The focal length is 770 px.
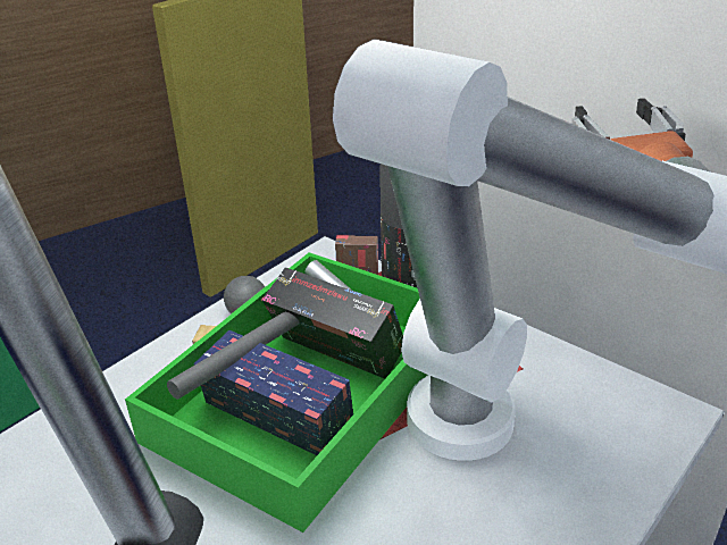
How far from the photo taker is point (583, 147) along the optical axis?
704mm

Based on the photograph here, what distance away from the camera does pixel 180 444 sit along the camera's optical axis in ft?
2.975

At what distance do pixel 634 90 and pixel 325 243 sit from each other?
1.837ft

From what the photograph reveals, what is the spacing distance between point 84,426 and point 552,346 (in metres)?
0.728

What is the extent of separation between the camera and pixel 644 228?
787 millimetres

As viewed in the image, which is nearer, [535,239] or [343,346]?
[343,346]

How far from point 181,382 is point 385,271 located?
36.7 centimetres

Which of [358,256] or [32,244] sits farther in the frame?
[358,256]

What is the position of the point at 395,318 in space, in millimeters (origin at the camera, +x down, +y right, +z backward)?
(61, 43, -1019)

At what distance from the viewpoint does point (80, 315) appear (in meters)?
2.772

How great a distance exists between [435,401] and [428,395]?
1.60 inches

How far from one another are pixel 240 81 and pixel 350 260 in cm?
155.3

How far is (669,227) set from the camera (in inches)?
31.05

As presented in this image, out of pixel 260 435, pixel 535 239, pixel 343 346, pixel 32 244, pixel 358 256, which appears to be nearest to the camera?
pixel 32 244

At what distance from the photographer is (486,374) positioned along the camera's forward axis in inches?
33.20

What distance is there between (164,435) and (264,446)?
122mm

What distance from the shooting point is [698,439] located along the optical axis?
0.949 metres

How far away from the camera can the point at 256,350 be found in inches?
38.84

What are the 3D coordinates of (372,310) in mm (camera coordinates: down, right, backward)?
(50, 11, -1004)

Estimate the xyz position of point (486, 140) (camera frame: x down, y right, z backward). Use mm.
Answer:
(-112, 104, -648)

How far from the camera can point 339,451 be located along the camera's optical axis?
0.870m

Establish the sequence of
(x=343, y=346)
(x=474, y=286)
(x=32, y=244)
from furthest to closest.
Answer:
(x=343, y=346) > (x=474, y=286) > (x=32, y=244)

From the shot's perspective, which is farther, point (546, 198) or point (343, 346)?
point (343, 346)
